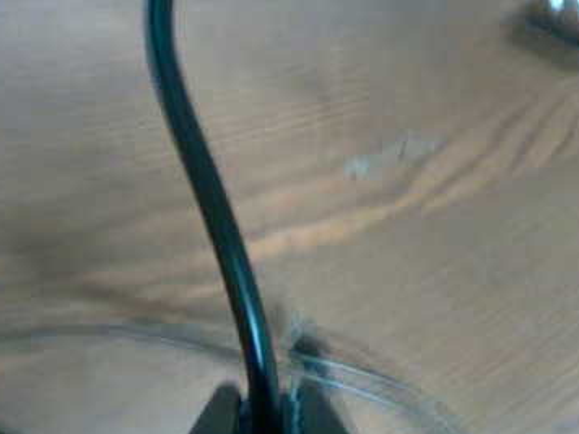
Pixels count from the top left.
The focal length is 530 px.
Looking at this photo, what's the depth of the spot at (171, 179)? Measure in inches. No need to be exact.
Maybe 12 in.
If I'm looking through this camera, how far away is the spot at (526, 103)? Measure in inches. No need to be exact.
It's 18 in away.
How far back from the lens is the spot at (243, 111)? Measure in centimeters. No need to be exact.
Somewhere near 34 cm.
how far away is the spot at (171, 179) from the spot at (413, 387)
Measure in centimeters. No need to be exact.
Roughly 18 cm.
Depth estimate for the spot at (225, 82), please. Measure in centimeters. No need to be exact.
The depth is 34 cm.
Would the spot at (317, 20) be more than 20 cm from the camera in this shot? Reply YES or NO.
YES.
